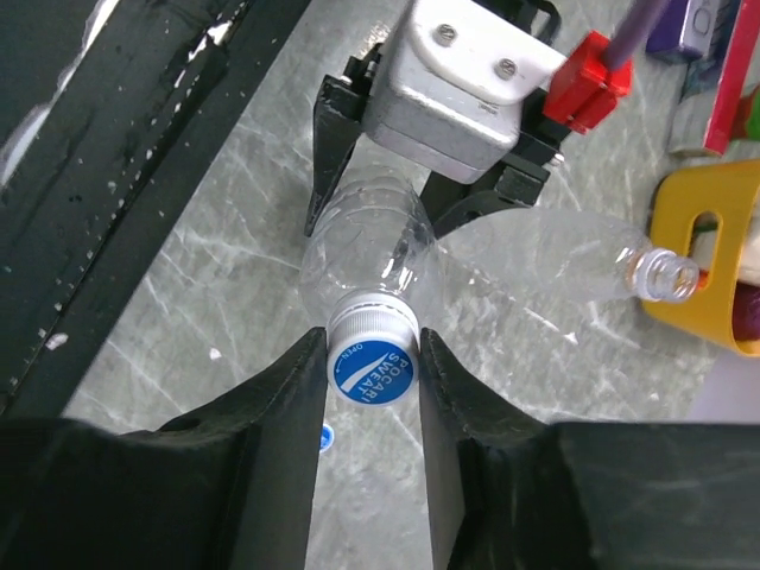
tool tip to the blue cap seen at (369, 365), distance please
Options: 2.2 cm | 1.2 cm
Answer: 1.2 cm
